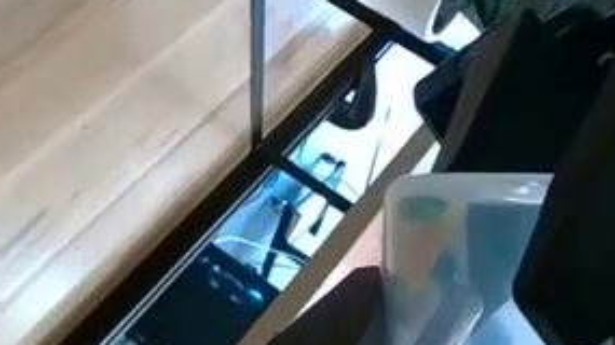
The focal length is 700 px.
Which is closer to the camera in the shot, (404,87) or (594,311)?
(594,311)

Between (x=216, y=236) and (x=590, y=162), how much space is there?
1.639ft

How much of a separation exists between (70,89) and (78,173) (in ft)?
0.200

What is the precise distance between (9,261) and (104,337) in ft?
0.480

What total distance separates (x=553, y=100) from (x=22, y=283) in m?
0.342

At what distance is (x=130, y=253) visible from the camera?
497mm

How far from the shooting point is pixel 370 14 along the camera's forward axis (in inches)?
15.08

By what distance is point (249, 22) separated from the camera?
0.441 m

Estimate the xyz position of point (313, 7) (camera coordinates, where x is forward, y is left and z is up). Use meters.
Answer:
(0.511, -0.007, 0.119)

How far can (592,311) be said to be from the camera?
86 mm

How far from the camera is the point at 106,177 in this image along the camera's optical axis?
1.358 ft

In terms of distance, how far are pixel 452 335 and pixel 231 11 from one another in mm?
347

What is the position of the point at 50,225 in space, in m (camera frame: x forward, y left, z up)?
(0.395, 0.132, -0.028)

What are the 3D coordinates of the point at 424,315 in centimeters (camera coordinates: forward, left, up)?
(9.8, -1.7, -2.0)

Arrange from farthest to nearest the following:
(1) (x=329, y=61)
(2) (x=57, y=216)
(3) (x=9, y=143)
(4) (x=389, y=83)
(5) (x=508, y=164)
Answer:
1. (4) (x=389, y=83)
2. (1) (x=329, y=61)
3. (2) (x=57, y=216)
4. (3) (x=9, y=143)
5. (5) (x=508, y=164)

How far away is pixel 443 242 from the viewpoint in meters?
0.097

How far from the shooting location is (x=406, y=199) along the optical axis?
10.2 cm

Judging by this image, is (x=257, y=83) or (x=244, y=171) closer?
(x=257, y=83)

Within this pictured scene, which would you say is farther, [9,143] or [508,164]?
[9,143]

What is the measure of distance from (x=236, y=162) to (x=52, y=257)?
18.0 cm

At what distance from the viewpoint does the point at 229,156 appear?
0.546m

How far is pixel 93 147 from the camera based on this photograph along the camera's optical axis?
38.4 cm

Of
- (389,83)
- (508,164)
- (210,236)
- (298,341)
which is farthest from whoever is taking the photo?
(389,83)
